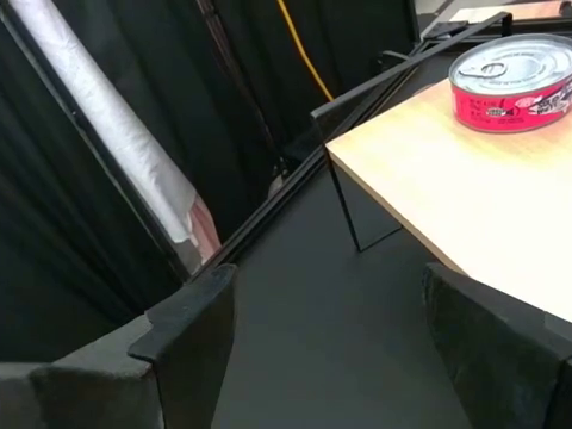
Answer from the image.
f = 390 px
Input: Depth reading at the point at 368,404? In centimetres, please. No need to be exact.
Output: 33
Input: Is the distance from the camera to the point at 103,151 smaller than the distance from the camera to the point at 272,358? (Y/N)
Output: N
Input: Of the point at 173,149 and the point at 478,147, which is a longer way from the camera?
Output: point at 173,149
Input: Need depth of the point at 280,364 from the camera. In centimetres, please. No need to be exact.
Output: 38
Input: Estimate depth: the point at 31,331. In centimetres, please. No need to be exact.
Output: 118
